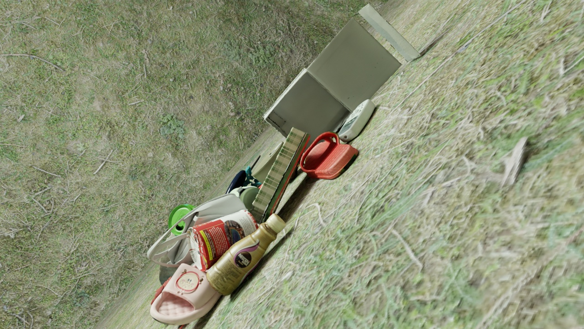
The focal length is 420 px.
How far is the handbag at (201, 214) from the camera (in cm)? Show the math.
Edges: (158, 264), (233, 193)
Real size across the view ≈ 22.0 cm
Apparent size = √((233 − 158)² + (264 − 193)²) = 103 px
Depth = focal length × real size ÷ apparent size = 420 × 22.0 ÷ 103 = 89.7 cm
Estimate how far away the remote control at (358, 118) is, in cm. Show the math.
Edges: (370, 99), (342, 141)
Real size across the view ≈ 10.8 cm
Apparent size = √((370 − 342)² + (141 − 99)²) = 50 px
Depth = focal length × real size ÷ apparent size = 420 × 10.8 ÷ 50 = 90.7 cm
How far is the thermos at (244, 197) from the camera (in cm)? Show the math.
Edges: (232, 189), (252, 209)
Real size across the view ≈ 7.4 cm
Apparent size = √((252 − 232)² + (209 − 189)²) = 28 px
Depth = focal length × real size ÷ apparent size = 420 × 7.4 ÷ 28 = 111.0 cm
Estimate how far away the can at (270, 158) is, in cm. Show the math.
Edges: (282, 141), (260, 182)
Real size across the view ≈ 12.9 cm
Apparent size = √((282 − 260)² + (182 − 141)²) = 47 px
Depth = focal length × real size ÷ apparent size = 420 × 12.9 ÷ 47 = 115.3 cm
